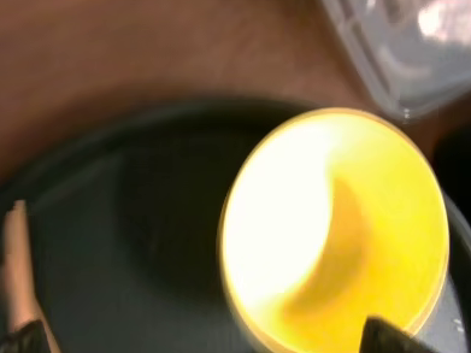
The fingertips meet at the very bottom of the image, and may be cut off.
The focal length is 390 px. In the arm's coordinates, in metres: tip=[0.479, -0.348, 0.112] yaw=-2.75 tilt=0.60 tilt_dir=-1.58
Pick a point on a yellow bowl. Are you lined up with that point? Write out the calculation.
Yellow bowl: at (333, 233)
Going straight down, the gripper lands at: (149, 283)
Offset right in the image ≈ 0.107 m
Offset up in the image ≈ 0.027 m
Image right, in the arm's axes = (cos(yaw), sin(yaw)) = (cos(-2.75), sin(-2.75)) = (-0.924, -0.382)
Image up, in the arm's axes = (-sin(yaw), cos(yaw)) = (0.382, -0.924)
Move = offset right × image right + offset up × image up = 0.107 × (-0.924, -0.382) + 0.027 × (0.382, -0.924) = (-0.089, -0.066) m
Goal = tip + move = (0.479, -0.348) + (-0.089, -0.066) = (0.390, -0.414) m
Distance to move = √((-0.089)² + (-0.066)²) = 0.111 m
Lined up (within 0.02 m)? 0.111 ≥ 0.02, so no
